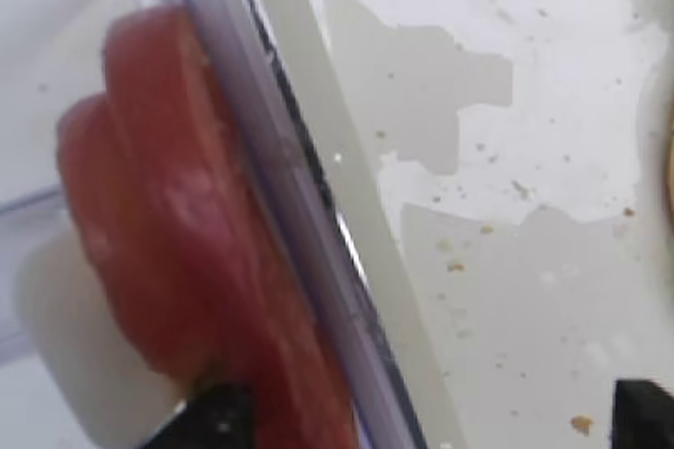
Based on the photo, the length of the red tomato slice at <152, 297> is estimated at 4.8 centimetres.
